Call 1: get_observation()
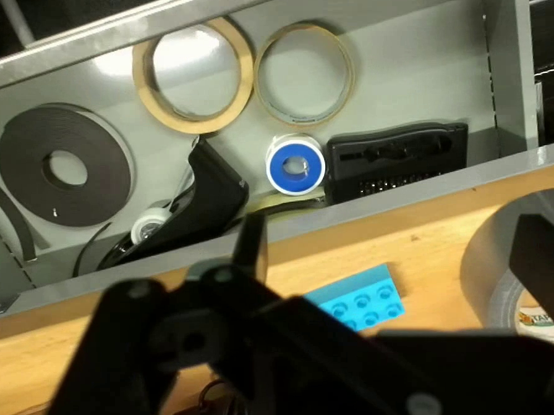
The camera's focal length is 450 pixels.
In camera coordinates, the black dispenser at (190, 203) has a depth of 0.403 metres.
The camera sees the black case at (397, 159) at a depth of 0.404 metres.
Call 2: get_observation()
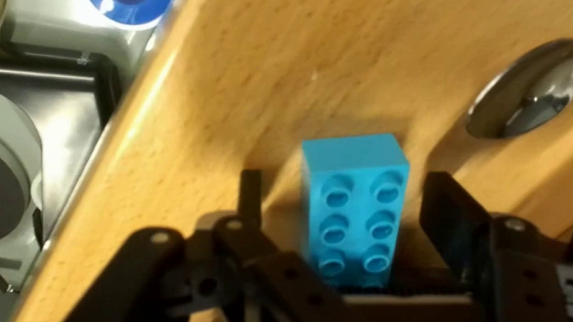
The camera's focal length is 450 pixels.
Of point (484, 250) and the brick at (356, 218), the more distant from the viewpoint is the brick at (356, 218).
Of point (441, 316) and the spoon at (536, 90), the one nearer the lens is point (441, 316).
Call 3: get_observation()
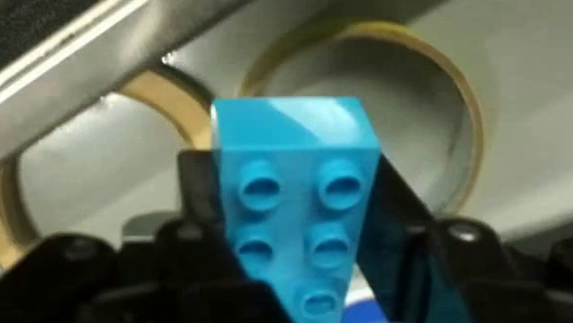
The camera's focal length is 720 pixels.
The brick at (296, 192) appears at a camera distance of 0.155 metres.
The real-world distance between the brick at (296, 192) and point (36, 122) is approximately 0.073 metres.
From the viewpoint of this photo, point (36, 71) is 0.177 metres away.
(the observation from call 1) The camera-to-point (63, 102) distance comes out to 0.408 metres.
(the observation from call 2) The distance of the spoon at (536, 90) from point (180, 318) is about 0.126 metres.
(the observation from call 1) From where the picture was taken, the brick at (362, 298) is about 0.296 metres away.
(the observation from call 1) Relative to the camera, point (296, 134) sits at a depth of 0.413 metres.
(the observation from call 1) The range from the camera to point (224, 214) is 0.410 metres.
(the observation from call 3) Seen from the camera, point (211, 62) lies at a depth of 0.256 metres.
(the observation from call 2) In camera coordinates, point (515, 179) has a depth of 0.183 metres.
